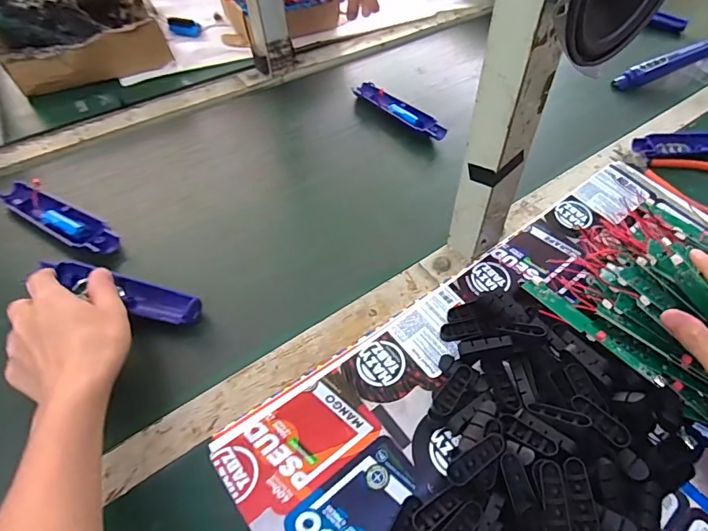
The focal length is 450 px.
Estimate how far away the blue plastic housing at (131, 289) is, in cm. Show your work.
Endpoints: (40, 267), (201, 314)
Physical span ≈ 16.3 cm
Apparent span = √((201 - 40)² + (314 - 267)²) = 168 px
Distance = focal length · physical span / apparent span = 450 · 16.3 / 168 = 43.7 cm
